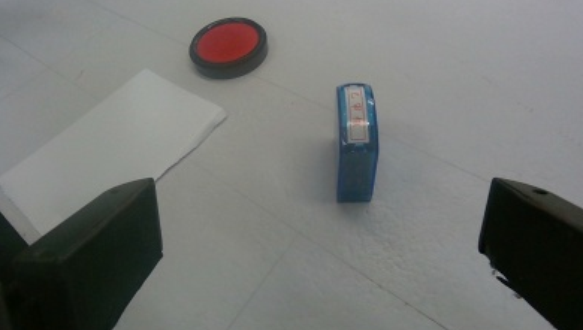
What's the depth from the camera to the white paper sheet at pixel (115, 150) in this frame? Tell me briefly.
Estimated at 24.8 centimeters.

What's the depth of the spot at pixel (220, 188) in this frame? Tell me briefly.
Estimated at 21.9 centimeters.

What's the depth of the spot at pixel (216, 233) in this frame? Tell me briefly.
Estimated at 20.1 centimeters.

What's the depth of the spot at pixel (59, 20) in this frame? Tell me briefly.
Estimated at 36.1 centimeters.

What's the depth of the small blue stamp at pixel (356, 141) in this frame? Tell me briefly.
Estimated at 16.0 centimeters.

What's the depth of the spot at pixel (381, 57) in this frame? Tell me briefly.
Estimated at 26.9 centimeters.

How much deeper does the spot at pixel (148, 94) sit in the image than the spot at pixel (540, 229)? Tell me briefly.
20.5 centimeters farther.

